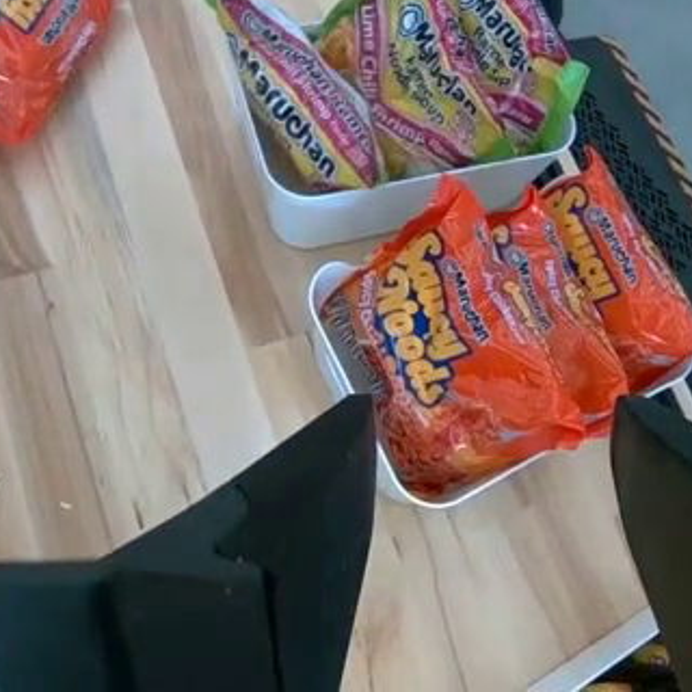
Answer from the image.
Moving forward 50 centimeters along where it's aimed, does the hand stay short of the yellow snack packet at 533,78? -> no
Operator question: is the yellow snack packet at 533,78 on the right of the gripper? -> yes
